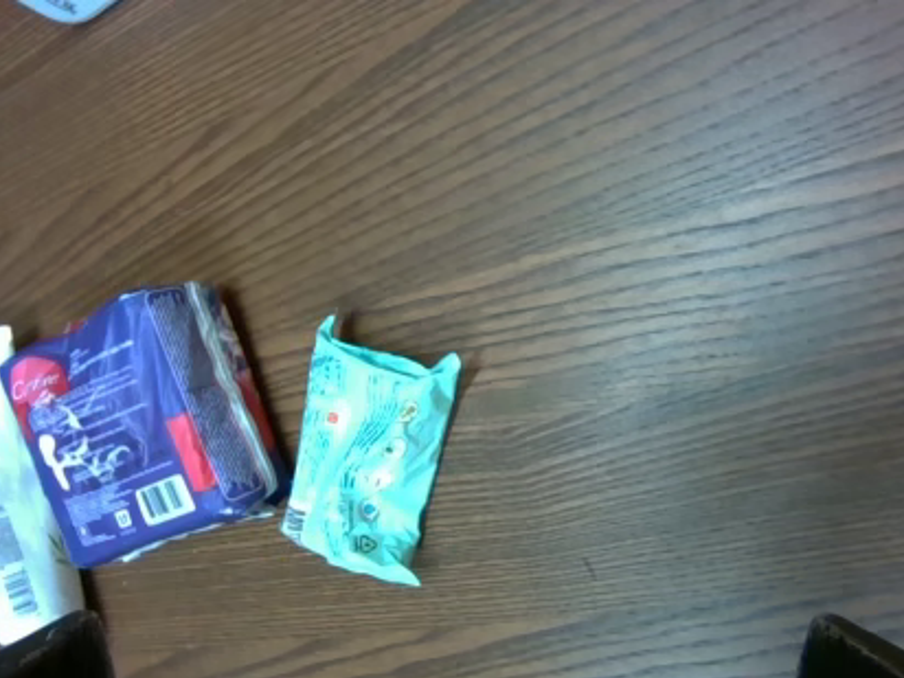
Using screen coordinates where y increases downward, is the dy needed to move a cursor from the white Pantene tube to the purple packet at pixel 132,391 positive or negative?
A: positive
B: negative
B

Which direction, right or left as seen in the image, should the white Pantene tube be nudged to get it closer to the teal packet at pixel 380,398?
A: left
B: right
B

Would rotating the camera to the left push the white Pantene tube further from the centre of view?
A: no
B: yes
A

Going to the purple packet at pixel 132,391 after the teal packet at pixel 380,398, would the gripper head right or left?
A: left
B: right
A

